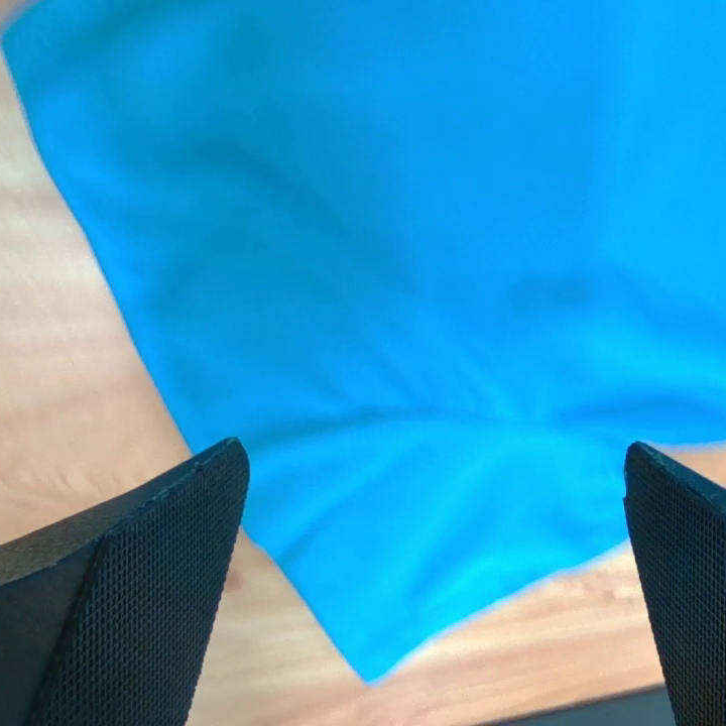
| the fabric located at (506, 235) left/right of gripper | right |
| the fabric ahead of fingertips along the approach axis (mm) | 101 |
